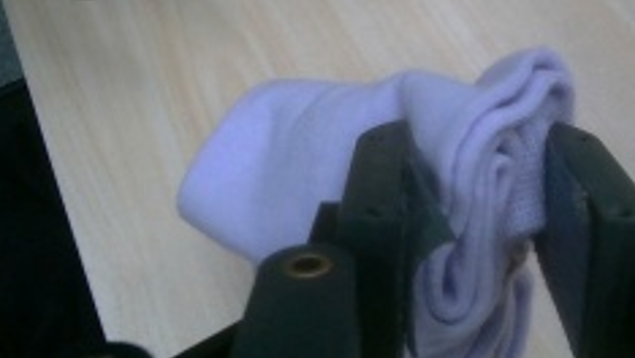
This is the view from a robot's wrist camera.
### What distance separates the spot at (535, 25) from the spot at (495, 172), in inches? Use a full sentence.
Between the spot at (535, 25) and the spot at (495, 172), the distance is 4.6 inches.

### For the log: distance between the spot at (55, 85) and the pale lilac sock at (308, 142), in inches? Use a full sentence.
The segment joining the spot at (55, 85) and the pale lilac sock at (308, 142) has a length of 5.8 inches.

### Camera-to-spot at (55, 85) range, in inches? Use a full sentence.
The distance from the camera to the spot at (55, 85) is 9.0 inches.

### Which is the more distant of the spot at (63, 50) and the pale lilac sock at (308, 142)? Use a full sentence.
From the camera's viewpoint, the farther of the spot at (63, 50) and the pale lilac sock at (308, 142) is the spot at (63, 50).

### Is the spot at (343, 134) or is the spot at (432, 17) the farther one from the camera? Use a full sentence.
Of the spot at (343, 134) and the spot at (432, 17), the camera is farther from the spot at (432, 17).

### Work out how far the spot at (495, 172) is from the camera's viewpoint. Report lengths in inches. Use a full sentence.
The image puts the spot at (495, 172) at a depth of 3.6 inches.

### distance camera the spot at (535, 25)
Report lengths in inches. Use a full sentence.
The camera sees the spot at (535, 25) at a depth of 7.3 inches.

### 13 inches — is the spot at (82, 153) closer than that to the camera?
Yes.

